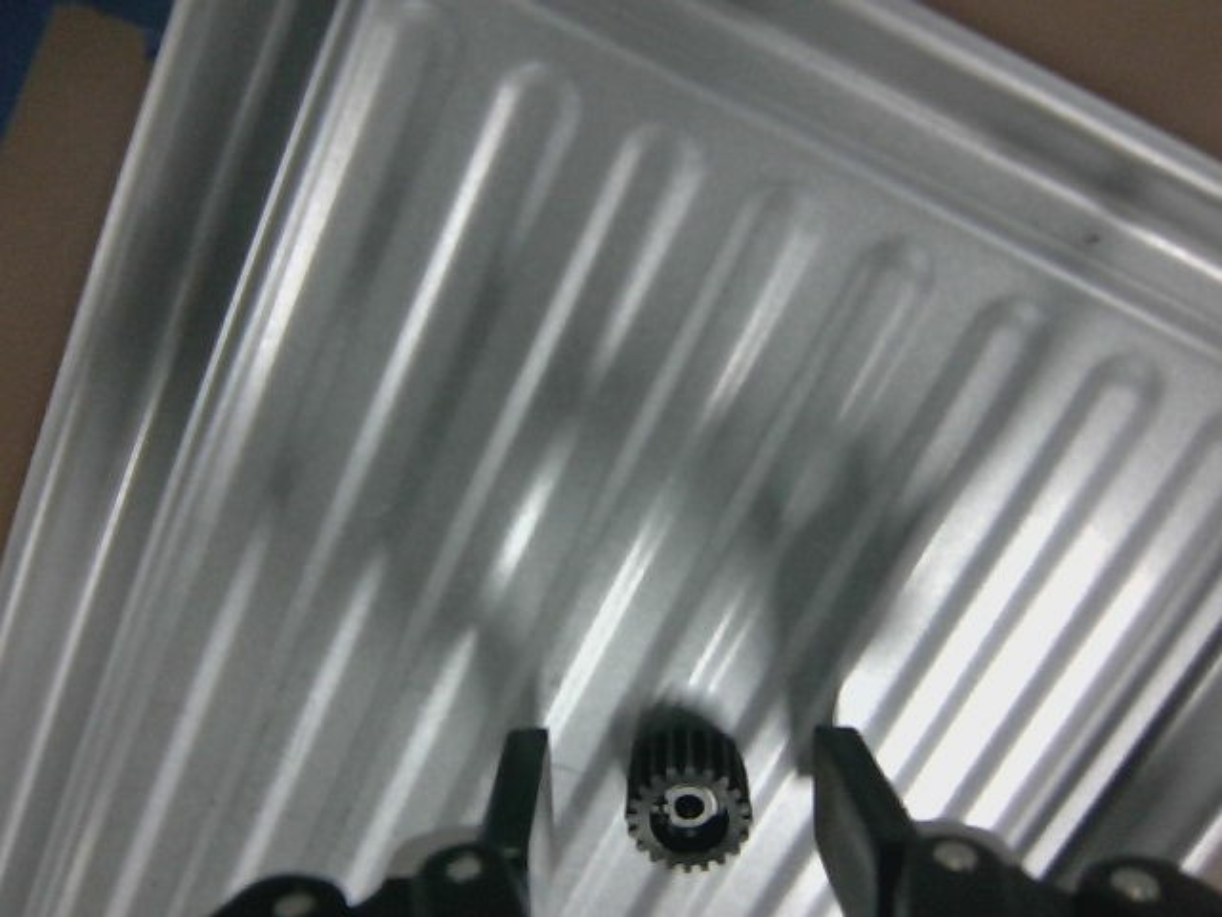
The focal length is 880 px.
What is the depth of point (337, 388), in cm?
14.6
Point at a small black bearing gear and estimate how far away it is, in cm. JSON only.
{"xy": [690, 803], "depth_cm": 15.4}
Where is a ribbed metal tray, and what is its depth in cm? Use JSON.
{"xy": [554, 363], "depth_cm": 14.3}
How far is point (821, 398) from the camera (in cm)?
14.2
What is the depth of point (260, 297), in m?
0.14
